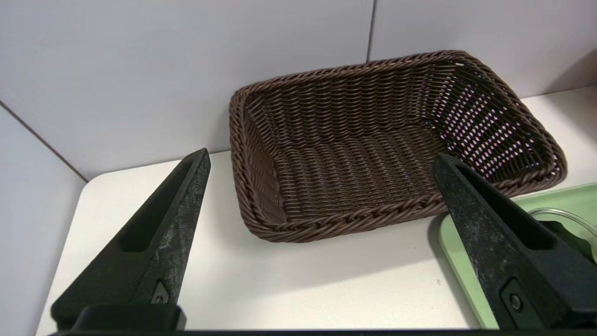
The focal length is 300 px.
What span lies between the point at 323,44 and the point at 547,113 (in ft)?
1.178

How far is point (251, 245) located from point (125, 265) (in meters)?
0.283

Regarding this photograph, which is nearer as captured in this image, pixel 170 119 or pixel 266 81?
pixel 266 81

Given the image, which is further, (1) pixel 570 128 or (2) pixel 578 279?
(1) pixel 570 128

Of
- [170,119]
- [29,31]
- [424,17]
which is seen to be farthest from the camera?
[170,119]

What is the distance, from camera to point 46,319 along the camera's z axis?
0.308 m

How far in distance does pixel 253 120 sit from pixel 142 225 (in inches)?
11.09

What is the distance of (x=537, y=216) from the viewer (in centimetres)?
33.6

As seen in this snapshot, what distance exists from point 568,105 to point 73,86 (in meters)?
0.657

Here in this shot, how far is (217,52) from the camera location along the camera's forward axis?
1.043ft

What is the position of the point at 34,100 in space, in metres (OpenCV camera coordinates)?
(-0.287, -0.076, 0.324)

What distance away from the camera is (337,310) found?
11.61 inches

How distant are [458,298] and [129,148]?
0.426 m

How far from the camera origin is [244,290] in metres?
0.313

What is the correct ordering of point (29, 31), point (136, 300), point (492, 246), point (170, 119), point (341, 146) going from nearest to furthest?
1. point (136, 300)
2. point (492, 246)
3. point (29, 31)
4. point (170, 119)
5. point (341, 146)

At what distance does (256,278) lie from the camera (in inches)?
12.58

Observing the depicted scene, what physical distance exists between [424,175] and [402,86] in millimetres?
114

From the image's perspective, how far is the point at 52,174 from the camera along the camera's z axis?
0.372 meters

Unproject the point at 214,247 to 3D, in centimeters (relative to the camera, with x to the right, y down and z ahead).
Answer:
(-9.6, 8.8, 34.5)

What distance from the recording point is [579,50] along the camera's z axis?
40.4cm

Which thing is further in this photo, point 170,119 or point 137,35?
point 170,119

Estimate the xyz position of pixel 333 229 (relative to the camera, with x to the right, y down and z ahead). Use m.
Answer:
(0.028, 0.047, 0.238)

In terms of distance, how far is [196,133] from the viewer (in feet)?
1.310
